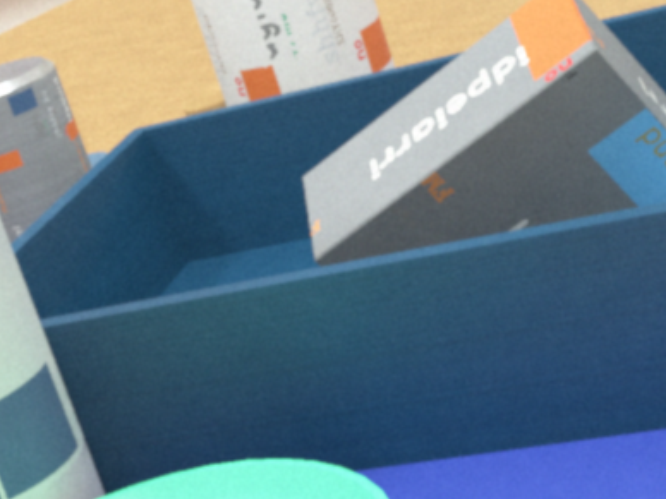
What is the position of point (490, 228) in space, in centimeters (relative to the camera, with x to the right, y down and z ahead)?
(5.7, -0.7, 67.8)

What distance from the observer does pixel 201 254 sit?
0.930 m

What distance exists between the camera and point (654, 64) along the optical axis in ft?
2.728

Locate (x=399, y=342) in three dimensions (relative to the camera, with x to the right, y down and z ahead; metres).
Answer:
(0.022, 0.031, 0.632)

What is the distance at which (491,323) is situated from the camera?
0.620 meters

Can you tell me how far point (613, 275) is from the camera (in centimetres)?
60.2

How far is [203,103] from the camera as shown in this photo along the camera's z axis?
101.9 cm

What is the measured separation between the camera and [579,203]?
2.217 feet

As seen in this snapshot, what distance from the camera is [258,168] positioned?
903mm

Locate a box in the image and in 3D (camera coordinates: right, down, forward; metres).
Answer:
(507, 141), at (0.061, -0.038, 0.659)

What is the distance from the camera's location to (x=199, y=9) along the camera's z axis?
921 mm
